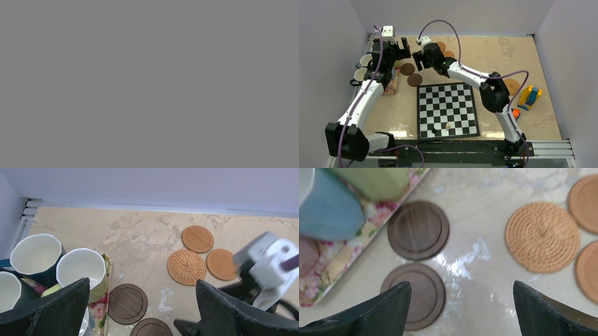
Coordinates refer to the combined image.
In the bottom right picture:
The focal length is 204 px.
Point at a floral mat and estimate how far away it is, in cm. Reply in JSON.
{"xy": [382, 213], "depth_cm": 30.0}
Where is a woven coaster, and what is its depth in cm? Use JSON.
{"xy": [542, 237], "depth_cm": 27.3}
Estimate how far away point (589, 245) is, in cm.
26.5
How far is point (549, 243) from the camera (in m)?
0.27
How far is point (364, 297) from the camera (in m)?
0.28
